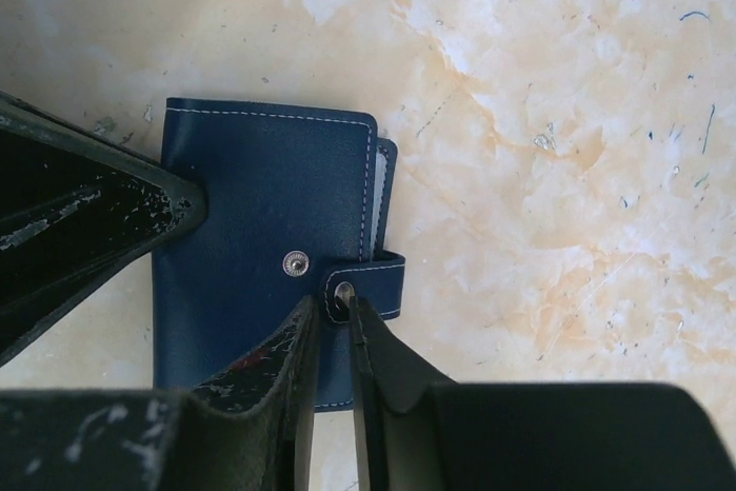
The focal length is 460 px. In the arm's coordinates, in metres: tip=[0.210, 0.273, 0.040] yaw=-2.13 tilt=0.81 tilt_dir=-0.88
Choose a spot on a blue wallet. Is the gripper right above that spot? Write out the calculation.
Blue wallet: pixel (293, 164)
Going straight down, the gripper lands at: (329, 298)
Error right in the picture ≈ -0.012 m
Error up in the picture ≈ 0.044 m
Picture right, in the arm's axes = (cos(yaw), sin(yaw)) = (cos(-2.13), sin(-2.13)) = (-0.531, -0.848)
Picture up, in the arm's axes = (-sin(yaw), cos(yaw)) = (0.848, -0.531)
Move = error right * picture right + error up * picture up = -0.012 * (-0.531, -0.848) + 0.044 * (0.848, -0.531) = (0.044, -0.013) m
Goal = tip + move = (0.210, 0.273) + (0.044, -0.013) = (0.254, 0.260) m
Length of the move = sqrt(0.044^2 + (-0.013)^2) = 0.046 m
Lined up (within 0.02 m)? 0.046 >= 0.02, so no
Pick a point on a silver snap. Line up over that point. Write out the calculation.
Silver snap: pixel (296, 263)
Going straight down, the gripper lands at: (329, 298)
Error right in the picture ≈ -0.011 m
Error up in the picture ≈ 0.011 m
Picture right, in the arm's axes = (cos(yaw), sin(yaw)) = (cos(-2.13), sin(-2.13)) = (-0.531, -0.848)
Picture up, in the arm's axes = (-sin(yaw), cos(yaw)) = (0.848, -0.531)
Move = error right * picture right + error up * picture up = -0.011 * (-0.531, -0.848) + 0.011 * (0.848, -0.531) = (0.015, 0.003) m
Goal = tip + move = (0.210, 0.273) + (0.015, 0.003) = (0.225, 0.276) m
Length of the move = sqrt(0.015^2 + 0.003^2) = 0.015 m
Lined up before moving (within 0.02 m)? 0.015 < 0.02, so yes
